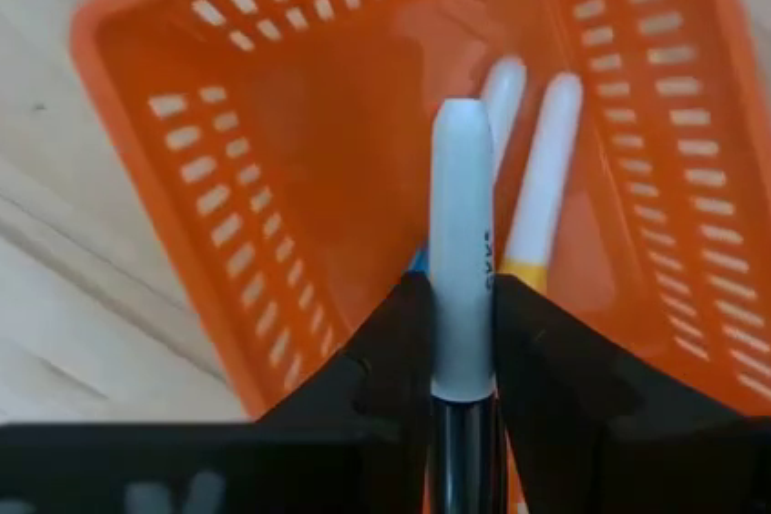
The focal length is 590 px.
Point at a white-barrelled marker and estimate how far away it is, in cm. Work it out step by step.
Pixel: (463, 141)
Edge pixels: (461, 99), (461, 401)
Size in pixels = 401 - 99 = 302 px
Actual size ~ 5.0 cm
Depth = focal length * actual size / size in pixels = 590 * 5.0 / 302 = 9.8 cm
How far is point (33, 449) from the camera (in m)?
0.035
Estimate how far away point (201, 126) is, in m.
0.130
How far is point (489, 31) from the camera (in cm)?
15.9
